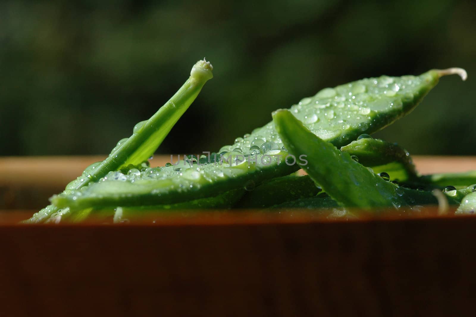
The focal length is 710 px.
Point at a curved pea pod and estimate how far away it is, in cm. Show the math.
Position in the image: (266, 143)
Opposite edges: (57, 206), (460, 71)
Size in pixels = sqrt((460 - 57)**2 + (206 - 71)**2) = 425 px
True size ~ 7.1 cm
Distance = focal length * true size / size in pixels = 710 * 7.1 / 425 = 11.9 cm
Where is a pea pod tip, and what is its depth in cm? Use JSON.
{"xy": [453, 72], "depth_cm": 13.7}
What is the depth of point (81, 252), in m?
0.09
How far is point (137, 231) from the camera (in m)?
0.09
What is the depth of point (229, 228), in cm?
8.7
